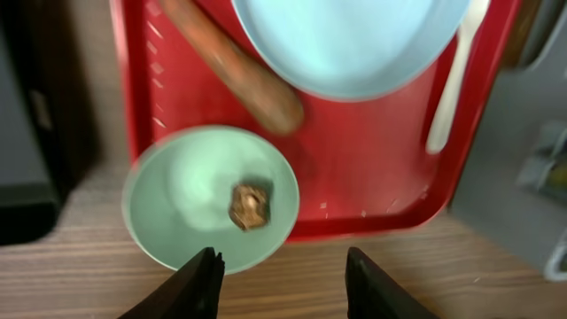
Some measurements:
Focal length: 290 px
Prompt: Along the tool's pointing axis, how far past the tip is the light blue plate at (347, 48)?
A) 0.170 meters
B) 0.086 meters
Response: A)

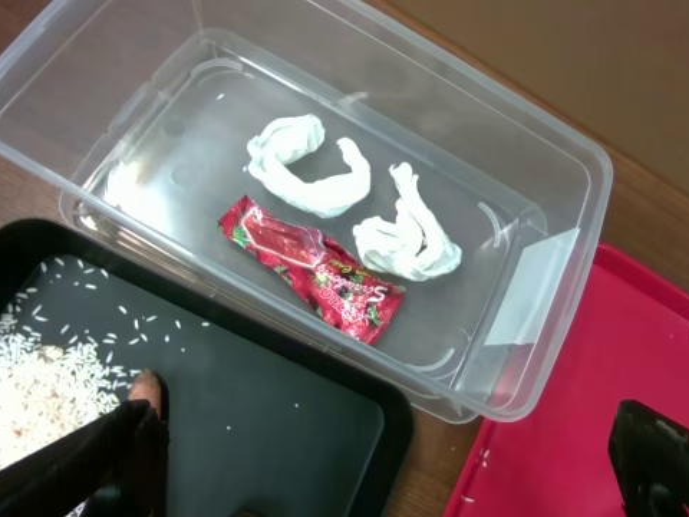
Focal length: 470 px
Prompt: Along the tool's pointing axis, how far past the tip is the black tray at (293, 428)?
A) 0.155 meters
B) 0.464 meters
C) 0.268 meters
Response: A)

